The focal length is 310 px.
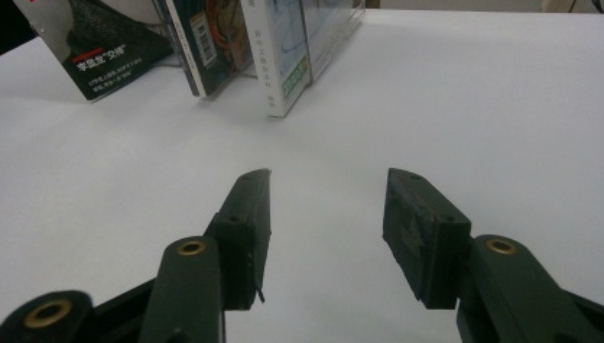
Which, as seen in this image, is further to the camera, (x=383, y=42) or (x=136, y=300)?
(x=383, y=42)

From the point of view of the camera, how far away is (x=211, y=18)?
261 millimetres

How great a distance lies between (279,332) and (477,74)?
248mm

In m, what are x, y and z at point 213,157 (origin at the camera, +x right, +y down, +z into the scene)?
(-0.069, -0.011, 0.242)

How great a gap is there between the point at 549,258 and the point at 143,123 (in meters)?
0.311

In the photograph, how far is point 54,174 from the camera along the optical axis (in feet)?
0.840

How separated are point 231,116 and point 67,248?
153mm

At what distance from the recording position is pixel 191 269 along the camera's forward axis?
0.062 meters

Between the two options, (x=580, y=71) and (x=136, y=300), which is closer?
(x=136, y=300)

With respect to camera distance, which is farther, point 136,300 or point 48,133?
point 48,133

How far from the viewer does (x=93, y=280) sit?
0.185m

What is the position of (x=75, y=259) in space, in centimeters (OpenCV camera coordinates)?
(-14.4, 5.6, 19.6)

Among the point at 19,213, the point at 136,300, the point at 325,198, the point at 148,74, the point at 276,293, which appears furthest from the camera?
the point at 148,74

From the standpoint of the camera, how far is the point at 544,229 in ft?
0.538

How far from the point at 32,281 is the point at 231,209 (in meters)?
0.193

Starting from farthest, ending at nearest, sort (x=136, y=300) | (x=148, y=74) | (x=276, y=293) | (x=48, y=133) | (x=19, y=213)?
(x=148, y=74) > (x=48, y=133) > (x=19, y=213) > (x=276, y=293) > (x=136, y=300)

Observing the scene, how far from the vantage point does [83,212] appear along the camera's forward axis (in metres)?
0.223

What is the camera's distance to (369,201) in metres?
0.192

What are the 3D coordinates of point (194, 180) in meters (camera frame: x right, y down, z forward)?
(-0.079, 0.006, 0.228)

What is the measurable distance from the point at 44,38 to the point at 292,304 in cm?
30.7

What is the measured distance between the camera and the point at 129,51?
0.325 metres

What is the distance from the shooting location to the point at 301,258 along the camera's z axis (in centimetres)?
17.4

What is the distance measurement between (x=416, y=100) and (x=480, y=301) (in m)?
0.210
